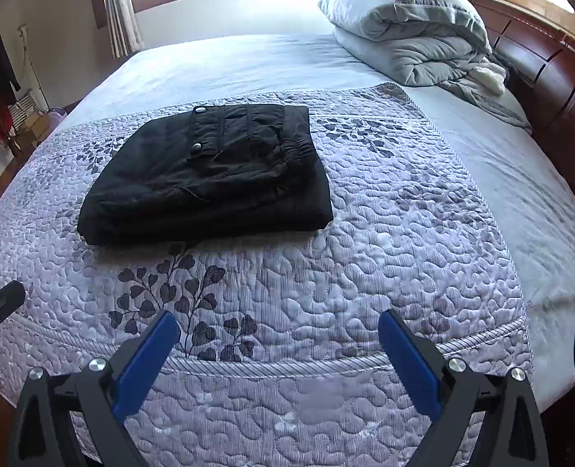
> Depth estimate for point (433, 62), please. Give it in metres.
0.662 metres
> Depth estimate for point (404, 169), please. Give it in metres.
0.409 metres
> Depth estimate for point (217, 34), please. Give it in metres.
1.447 metres
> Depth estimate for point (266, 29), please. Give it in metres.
1.438 metres
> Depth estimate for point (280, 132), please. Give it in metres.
0.317 metres
